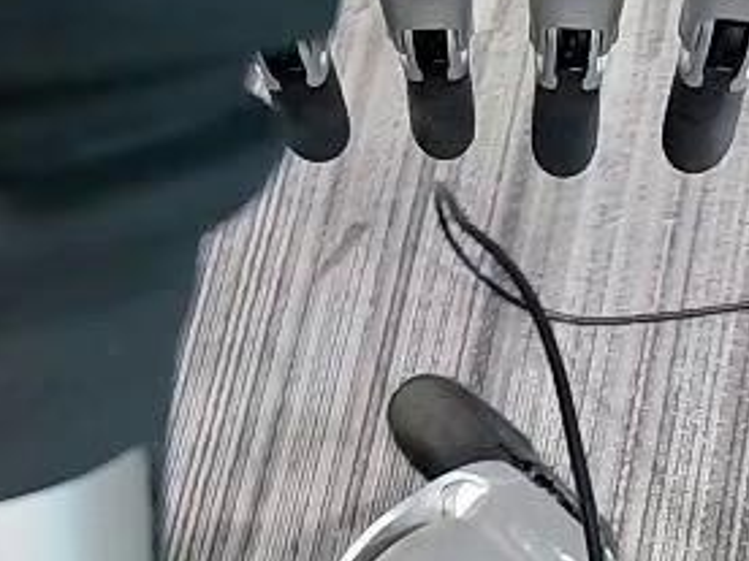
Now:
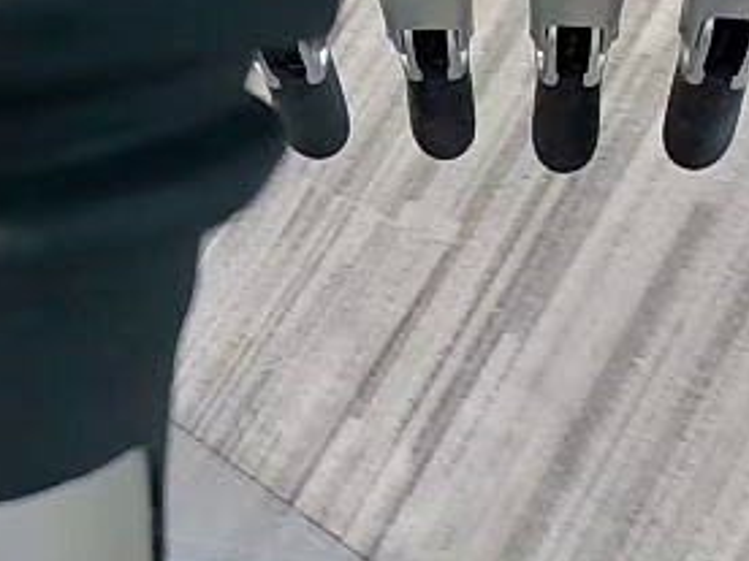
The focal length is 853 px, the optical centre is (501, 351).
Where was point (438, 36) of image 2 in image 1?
on the gripper
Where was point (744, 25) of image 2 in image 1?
on the gripper
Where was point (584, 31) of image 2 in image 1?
on the gripper
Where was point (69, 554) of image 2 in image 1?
on the gripper
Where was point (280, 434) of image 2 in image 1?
out of view
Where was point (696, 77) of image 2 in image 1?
on the gripper
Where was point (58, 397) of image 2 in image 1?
on the gripper
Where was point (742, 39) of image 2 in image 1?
on the gripper
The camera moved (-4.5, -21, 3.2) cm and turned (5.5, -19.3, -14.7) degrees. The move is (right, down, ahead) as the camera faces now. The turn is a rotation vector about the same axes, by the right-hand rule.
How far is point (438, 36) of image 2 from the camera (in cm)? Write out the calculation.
Match in image 1: it moves with the camera, so can't triangulate
Depth ≈ 15.2 cm
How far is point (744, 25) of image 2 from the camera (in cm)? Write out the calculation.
Match in image 1: it moves with the camera, so can't triangulate
Depth ≈ 14.1 cm
